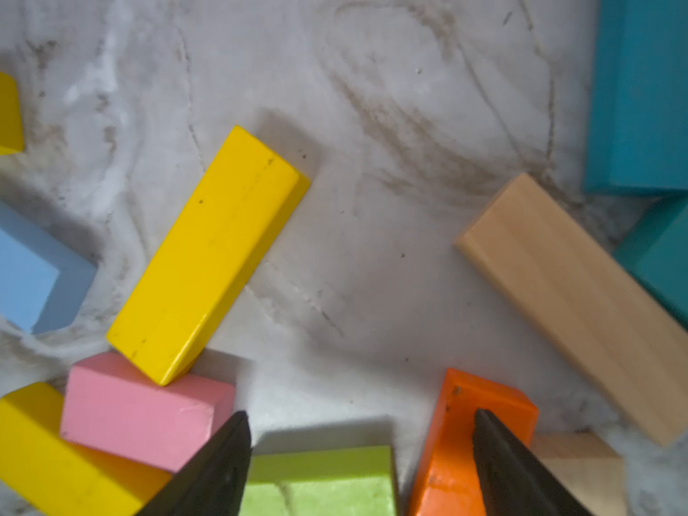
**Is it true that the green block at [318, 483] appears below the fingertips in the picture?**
yes

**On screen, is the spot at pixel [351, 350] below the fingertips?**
no

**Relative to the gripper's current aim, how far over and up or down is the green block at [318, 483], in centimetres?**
left 1.7 centimetres, down 2.6 centimetres

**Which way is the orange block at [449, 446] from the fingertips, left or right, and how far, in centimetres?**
right 2.8 centimetres

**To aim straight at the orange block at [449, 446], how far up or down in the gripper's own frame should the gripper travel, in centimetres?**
down 0.9 centimetres

